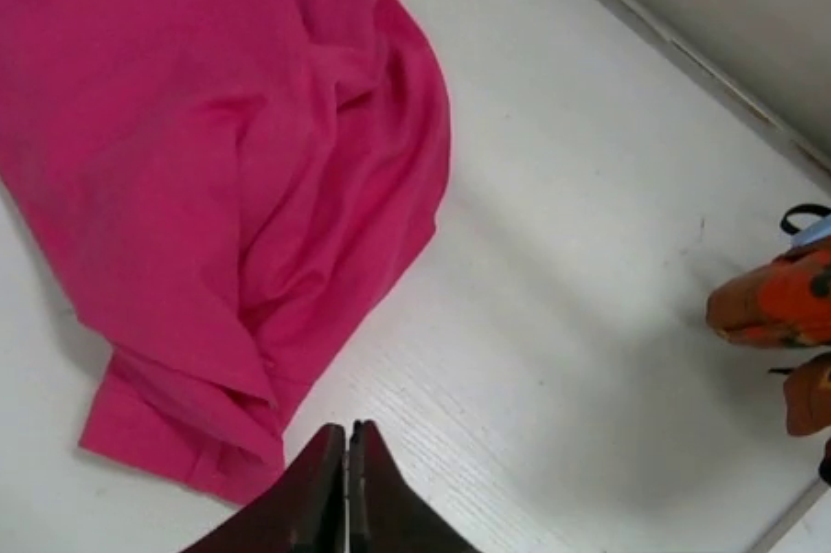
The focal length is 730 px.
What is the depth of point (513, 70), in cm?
60.4
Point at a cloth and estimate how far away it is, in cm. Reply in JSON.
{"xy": [197, 85], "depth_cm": 44.8}
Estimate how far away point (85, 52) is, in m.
0.50
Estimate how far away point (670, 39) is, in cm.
65.6
